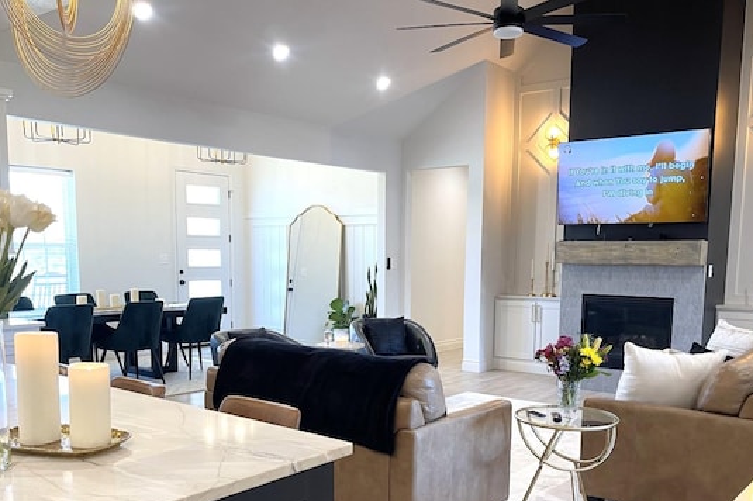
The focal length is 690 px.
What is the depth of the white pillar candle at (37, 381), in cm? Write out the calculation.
Endpoints: (35, 331), (41, 445)
Real span ≈ 25.5 cm
Span in pixels = √((41 − 35)² + (445 − 331)²) = 114 px
Depth = focal length × real span ÷ span in pixels = 690 × 25.5 ÷ 114 = 154.3 cm
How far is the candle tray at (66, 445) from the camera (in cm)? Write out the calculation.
Endpoints: (8, 440), (127, 440)
Real span ≈ 26.6 cm
Span in pixels = 127 − 8 = 119 px
Depth = focal length × real span ÷ span in pixels = 690 × 26.6 ÷ 119 = 154.2 cm
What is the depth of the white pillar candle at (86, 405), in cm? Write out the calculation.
Endpoints: (88, 362), (91, 449)
Real span ≈ 19.5 cm
Span in pixels = √((91 − 88)² + (449 − 362)²) = 87 px
Depth = focal length × real span ÷ span in pixels = 690 × 19.5 ÷ 87 = 154.7 cm
